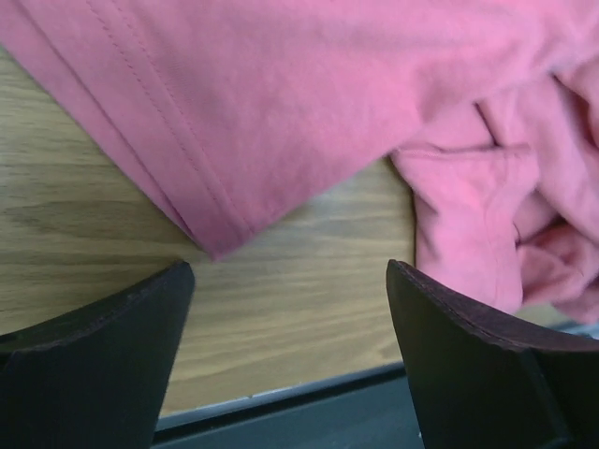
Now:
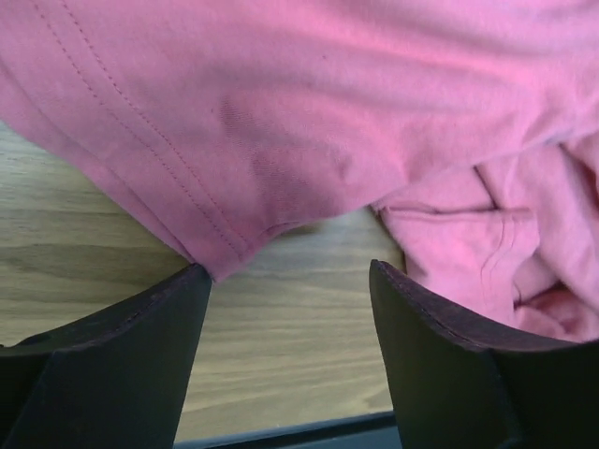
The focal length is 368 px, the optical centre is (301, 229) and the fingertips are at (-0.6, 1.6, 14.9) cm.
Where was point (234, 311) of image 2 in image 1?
[254, 265]
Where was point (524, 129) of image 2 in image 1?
[530, 57]
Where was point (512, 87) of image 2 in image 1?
[514, 14]
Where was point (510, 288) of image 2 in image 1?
[511, 228]
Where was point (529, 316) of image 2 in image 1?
[529, 255]
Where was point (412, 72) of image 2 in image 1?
[416, 5]
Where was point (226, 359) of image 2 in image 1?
[247, 317]
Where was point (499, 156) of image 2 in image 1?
[501, 90]
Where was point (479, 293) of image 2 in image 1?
[484, 233]
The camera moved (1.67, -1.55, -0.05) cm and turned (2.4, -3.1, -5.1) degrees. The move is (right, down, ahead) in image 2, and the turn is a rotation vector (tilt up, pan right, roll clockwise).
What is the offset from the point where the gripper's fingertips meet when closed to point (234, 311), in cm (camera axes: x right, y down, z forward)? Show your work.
In image 1: (254, 265)
Lens distortion: small
Corrected for the turn = (254, 265) rotated by (-2.4, 3.1, 5.1) degrees = (270, 277)
Disparity in x = 270 - 234 = 36 px
Pixels from centre = 270 - 301 = -31 px
Depth = (focal length * move right - pixels from centre * move ahead) / disparity = (368 * 1.67 - (-31) * (-0.05)) / 36 = (614.56 - 1.55) / 36 = 613.01 / 36 = 17.0 cm
Right of the camera = (x - centre x) * depth / focal length = (234 - 301) * 17.0 / 368 = -3.1 cm
Down from the camera = (y - centre y) * depth / focal length = (311 - 229) * 17.0 / 368 = 3.8 cm
Offset = (right, down, depth) - fingertips = (-3.1, 3.8, 17.0) - (-0.6, 1.6, 14.9) = (-2.5, 2.2, 2.1) cm
Would closing now pinch that exact spot? no
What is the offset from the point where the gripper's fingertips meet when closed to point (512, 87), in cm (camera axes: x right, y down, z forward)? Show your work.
In image 1: (514, 14)
Lens distortion: small
Corrected for the turn = (514, 14) rotated by (-2.4, 3.1, 5.1) degrees = (554, 48)
Disparity in x = 554 - 512 = 42 px
Pixels from centre = 554 - 301 = 253 px
Depth = (focal length * move right - pixels from centre * move ahead) / disparity = (368 * 1.67 - 253 * (-0.05)) / 42 = (614.56 - (-12.65)) / 42 = 627.21 / 42 = 14.9 cm
Right of the camera = (x - centre x) * depth / focal length = (512 - 301) * 14.9 / 368 = 8.5 cm
Down from the camera = (y - centre y) * depth / focal length = (87 - 229) * 14.9 / 368 = -5.7 cm
Offset = (right, down, depth) - fingertips = (8.5, -5.7, 14.9) - (-0.6, 1.6, 14.9) = (9.1, -7.3, 0.0) cm
Would closing now pinch that exact spot? no
